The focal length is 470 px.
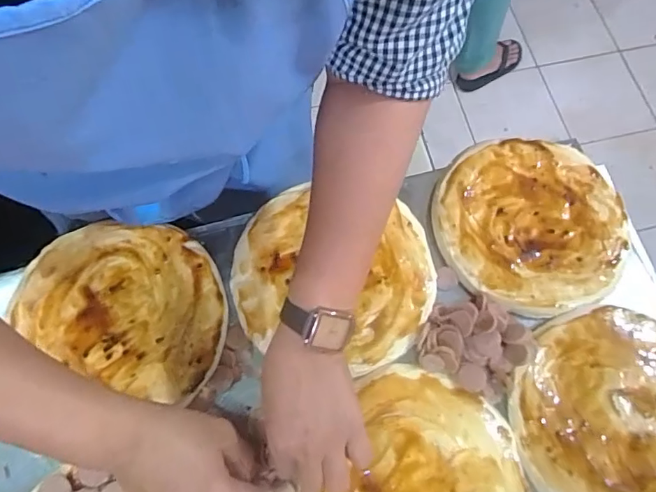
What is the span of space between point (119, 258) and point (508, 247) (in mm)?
396

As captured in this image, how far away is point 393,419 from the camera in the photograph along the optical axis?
0.450 metres

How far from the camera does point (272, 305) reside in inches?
18.30

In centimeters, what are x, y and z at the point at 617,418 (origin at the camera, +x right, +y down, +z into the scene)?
(27.4, 16.1, 45.0)

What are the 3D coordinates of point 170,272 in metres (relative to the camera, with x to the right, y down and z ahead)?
(-0.155, 0.024, 0.466)

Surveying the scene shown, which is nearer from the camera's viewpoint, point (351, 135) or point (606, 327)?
point (351, 135)

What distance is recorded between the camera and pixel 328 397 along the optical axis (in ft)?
1.188

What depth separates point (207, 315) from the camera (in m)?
0.460

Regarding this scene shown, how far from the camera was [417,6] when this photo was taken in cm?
24.6

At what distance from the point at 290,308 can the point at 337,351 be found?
0.049 m

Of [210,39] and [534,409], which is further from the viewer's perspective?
[534,409]

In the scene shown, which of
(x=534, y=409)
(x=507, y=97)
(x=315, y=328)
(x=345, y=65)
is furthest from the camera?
(x=507, y=97)

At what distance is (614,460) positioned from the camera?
0.438 m

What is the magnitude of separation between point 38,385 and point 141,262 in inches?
6.85

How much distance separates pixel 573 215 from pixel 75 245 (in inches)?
20.36

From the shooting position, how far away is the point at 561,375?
1.525ft

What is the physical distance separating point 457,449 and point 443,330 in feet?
0.342

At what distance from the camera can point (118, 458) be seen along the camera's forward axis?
0.332 meters

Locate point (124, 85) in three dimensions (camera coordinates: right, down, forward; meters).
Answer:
(-0.096, -0.076, 0.216)

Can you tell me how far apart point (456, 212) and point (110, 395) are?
1.160 feet

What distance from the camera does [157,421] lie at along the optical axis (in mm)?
343

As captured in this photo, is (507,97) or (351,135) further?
(507,97)

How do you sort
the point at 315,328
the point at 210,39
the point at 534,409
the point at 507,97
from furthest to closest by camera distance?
1. the point at 507,97
2. the point at 534,409
3. the point at 315,328
4. the point at 210,39
